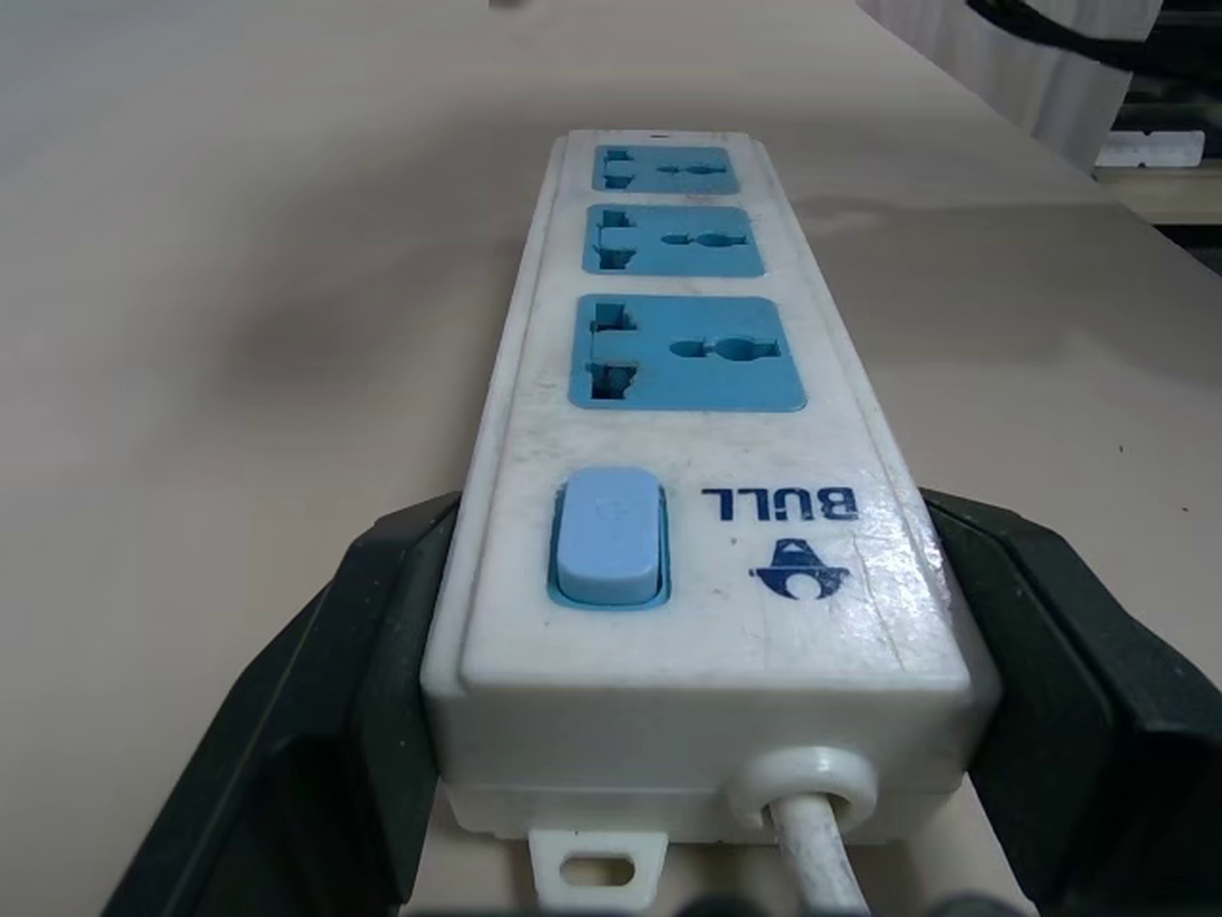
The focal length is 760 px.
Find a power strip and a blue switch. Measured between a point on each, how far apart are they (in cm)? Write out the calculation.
Power strip: pixel (701, 621), depth ≈ 7.5 cm
Blue switch: pixel (608, 543), depth ≈ 7.8 cm
Difference in the image plane ≈ 1.2 cm
Depth difference = 7.8 − 7.5 = 0.3 cm
Total distance = √(difference in the image plane² + depth difference²) = √(1.2² + 0.3²) = 1.2 cm
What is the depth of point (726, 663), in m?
0.071
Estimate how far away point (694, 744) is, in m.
0.075
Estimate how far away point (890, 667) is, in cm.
7.1
